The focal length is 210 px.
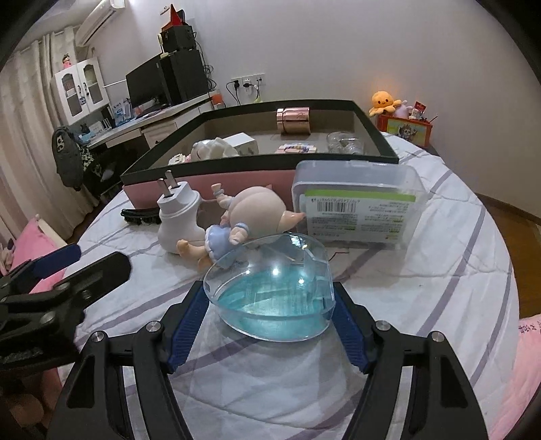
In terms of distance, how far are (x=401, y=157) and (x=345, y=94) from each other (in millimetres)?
1160

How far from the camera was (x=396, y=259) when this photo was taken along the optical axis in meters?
0.131

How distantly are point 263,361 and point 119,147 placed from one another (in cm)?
208.6

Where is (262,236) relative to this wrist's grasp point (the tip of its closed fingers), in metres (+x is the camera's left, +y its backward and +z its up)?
(0.004, 0.000, 0.034)

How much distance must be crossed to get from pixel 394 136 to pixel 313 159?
10.14 inches

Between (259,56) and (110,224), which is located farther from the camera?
(259,56)

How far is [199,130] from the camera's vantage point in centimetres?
33.7

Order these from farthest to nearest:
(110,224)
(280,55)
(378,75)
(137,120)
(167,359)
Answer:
(137,120) > (280,55) > (378,75) > (110,224) > (167,359)

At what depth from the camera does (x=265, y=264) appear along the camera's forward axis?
0.406 ft

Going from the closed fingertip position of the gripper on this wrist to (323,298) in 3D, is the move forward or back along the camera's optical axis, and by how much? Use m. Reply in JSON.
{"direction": "back", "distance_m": 0.028}

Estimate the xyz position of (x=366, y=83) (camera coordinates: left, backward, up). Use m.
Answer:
(-0.614, -0.937, 0.916)

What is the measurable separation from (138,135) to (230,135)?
1161mm

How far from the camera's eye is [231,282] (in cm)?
12.4

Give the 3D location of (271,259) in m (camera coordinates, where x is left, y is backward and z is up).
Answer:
(-0.003, -0.124, -0.016)

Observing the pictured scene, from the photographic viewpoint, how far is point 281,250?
0.404 ft

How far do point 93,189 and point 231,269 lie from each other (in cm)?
203.4

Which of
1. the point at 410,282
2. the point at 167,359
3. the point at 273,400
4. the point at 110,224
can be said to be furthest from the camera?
the point at 110,224

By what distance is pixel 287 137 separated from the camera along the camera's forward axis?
311mm

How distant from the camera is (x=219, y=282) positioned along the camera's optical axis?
126mm

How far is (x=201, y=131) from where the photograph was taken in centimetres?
34.4

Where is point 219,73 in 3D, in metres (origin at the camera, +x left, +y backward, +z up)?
(0.339, -1.158, 1.139)

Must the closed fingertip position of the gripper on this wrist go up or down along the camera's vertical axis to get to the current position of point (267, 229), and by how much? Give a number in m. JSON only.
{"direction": "up", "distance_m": 0.038}

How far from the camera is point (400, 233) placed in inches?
4.92

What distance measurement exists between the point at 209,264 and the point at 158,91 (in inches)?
68.28

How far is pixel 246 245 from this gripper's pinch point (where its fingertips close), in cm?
3.2

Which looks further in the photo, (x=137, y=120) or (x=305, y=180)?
(x=137, y=120)

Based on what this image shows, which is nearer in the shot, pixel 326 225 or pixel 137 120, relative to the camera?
pixel 326 225
